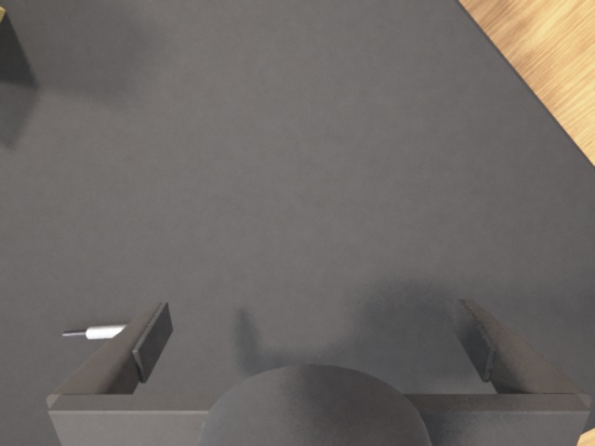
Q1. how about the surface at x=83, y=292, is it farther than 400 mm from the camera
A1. No.

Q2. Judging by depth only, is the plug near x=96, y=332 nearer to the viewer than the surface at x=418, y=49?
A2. No.

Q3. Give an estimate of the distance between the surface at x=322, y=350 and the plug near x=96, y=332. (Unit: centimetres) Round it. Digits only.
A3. 14

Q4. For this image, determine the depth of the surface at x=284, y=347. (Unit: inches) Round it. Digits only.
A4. 9

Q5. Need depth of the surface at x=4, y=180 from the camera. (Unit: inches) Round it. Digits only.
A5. 8

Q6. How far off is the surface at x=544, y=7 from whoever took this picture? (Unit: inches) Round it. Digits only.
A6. 29

